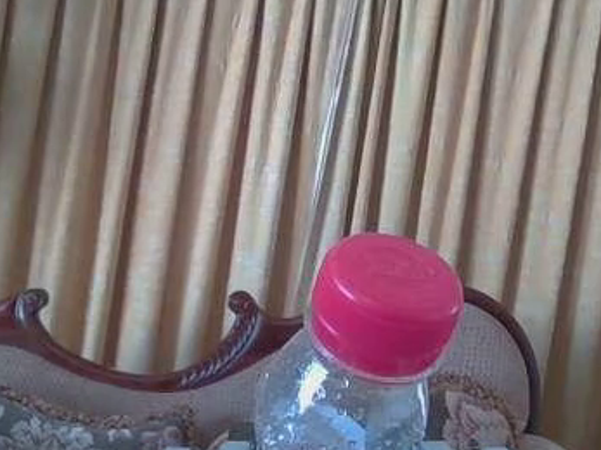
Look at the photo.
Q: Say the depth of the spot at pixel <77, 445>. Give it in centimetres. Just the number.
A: 150.6
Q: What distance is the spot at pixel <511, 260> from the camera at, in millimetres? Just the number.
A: 2362
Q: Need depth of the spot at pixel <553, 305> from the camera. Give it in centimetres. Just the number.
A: 231.9
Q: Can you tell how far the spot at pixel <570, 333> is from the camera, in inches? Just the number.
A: 91.4
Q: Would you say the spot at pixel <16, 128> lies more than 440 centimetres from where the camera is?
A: No
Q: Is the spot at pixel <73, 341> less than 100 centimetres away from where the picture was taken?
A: No
